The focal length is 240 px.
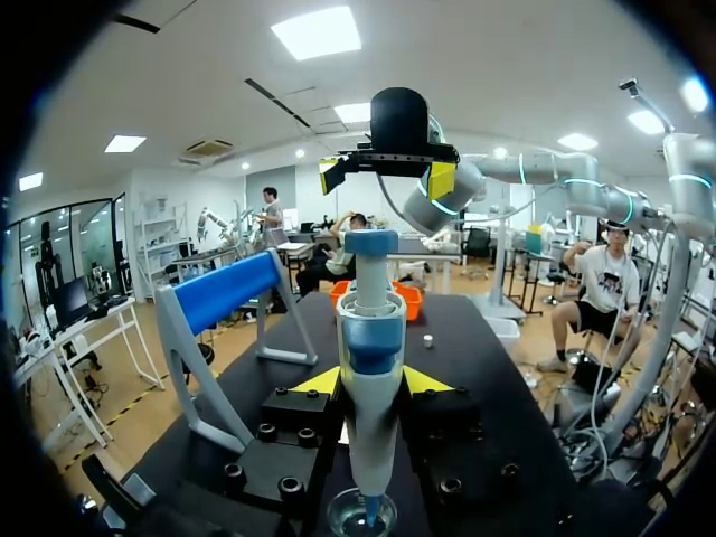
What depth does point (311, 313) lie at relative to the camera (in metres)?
0.818

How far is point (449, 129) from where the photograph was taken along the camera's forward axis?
3308 millimetres

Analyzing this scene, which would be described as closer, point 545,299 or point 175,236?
point 545,299

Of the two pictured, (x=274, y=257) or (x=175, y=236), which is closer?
(x=274, y=257)

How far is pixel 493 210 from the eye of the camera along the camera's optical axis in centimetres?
251.9

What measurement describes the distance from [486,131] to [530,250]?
236.0 cm

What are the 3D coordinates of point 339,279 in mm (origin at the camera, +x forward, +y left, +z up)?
(2730, 342, 5)

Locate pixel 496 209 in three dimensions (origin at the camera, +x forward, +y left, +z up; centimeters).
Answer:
(246.8, -151.6, 83.5)

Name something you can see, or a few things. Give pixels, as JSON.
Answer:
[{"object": "beaker", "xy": [363, 517]}]

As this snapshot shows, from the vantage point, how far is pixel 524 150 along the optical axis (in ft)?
11.365

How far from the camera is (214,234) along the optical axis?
187.12 inches

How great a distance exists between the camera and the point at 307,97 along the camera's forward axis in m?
2.187

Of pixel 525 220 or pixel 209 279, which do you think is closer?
pixel 209 279

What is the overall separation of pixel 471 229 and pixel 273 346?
441.4cm

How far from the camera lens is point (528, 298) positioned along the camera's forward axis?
2867 millimetres

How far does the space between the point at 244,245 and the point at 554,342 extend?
375.5 centimetres

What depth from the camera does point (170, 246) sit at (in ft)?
11.351

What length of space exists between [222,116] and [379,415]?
3534mm
